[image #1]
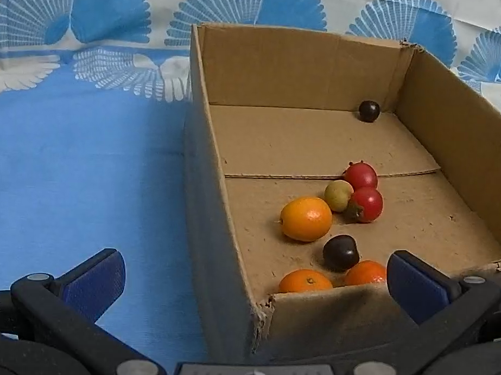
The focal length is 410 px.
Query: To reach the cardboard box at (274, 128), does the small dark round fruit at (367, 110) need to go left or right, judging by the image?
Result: left
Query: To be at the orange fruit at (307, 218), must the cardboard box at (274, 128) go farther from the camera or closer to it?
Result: closer
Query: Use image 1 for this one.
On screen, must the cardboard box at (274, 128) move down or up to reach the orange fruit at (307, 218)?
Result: down
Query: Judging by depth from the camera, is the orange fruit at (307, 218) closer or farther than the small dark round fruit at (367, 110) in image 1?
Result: closer
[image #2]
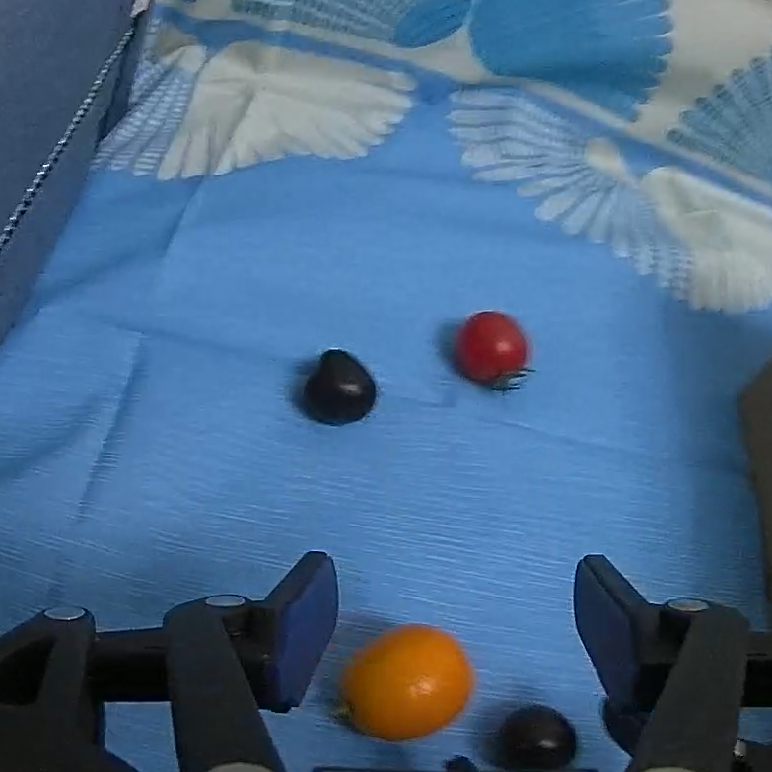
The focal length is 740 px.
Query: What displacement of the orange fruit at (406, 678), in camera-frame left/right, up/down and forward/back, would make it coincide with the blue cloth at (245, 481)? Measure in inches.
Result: left 2.4 inches / up 2.1 inches / forward 2.0 inches
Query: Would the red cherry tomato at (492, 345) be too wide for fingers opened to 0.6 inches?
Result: yes
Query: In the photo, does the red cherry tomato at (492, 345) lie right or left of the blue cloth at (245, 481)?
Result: right
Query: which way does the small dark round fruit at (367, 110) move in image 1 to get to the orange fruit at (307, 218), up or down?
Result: down
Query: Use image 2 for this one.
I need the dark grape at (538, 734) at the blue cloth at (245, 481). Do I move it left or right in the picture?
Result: left
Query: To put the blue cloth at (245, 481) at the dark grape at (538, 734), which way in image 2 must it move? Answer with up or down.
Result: down
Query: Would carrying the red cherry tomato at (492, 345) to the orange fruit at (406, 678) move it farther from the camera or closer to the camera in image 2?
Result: closer
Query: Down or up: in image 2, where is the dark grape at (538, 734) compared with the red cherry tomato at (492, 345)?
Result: down
